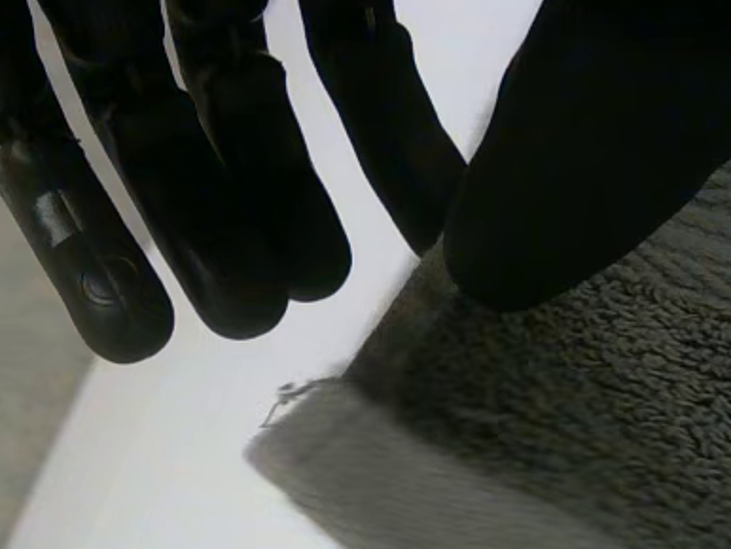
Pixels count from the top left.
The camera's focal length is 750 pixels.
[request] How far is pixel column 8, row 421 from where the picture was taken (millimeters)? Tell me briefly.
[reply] About 594 mm from the camera.
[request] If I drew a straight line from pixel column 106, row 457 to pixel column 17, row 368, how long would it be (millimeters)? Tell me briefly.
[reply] Somewhere around 155 mm.
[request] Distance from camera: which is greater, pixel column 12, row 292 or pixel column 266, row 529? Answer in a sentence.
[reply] Pixel column 12, row 292 lies farther out.
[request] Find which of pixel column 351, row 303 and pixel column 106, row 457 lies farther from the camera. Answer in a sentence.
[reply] It would be pixel column 106, row 457.
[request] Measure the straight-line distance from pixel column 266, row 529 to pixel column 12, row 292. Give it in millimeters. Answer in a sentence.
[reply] That's roughly 379 mm.
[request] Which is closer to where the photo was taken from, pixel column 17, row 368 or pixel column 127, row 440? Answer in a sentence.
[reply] I'd say pixel column 127, row 440.
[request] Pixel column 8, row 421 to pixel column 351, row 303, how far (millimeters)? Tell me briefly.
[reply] Around 406 mm.
